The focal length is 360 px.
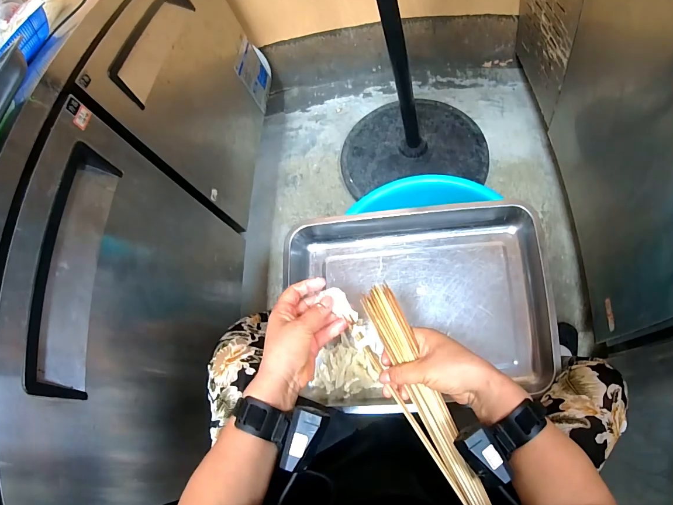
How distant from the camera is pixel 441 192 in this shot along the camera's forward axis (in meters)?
0.56

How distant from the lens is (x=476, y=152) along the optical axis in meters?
0.94

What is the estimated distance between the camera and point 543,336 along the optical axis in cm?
42.8

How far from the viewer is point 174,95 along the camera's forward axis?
1.877 ft

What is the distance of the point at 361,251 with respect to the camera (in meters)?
0.57

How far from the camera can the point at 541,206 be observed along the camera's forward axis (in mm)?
875

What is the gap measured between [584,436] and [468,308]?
259 millimetres

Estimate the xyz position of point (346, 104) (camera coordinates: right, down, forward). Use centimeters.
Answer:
(2.6, -50.6, 116.1)

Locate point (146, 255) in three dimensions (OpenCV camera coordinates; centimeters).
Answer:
(-29.7, -0.2, 50.6)

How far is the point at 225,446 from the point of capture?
307 mm

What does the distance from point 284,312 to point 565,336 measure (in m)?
0.70

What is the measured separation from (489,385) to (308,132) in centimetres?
102.3

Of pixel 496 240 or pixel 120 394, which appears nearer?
pixel 120 394

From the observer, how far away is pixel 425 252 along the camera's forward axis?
54.6cm

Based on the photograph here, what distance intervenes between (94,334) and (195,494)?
24.7 centimetres

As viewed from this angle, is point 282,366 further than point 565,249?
No

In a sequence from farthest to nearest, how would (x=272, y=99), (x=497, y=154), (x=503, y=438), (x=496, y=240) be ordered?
(x=272, y=99) → (x=497, y=154) → (x=496, y=240) → (x=503, y=438)

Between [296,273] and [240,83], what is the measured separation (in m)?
0.57

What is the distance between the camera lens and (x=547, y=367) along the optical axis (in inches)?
16.11

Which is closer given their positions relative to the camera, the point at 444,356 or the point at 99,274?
the point at 444,356

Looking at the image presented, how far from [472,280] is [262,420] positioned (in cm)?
36.1

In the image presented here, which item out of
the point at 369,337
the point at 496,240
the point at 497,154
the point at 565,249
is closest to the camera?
the point at 369,337

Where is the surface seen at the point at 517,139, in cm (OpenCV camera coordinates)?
(55.7, -36.9, 99.1)
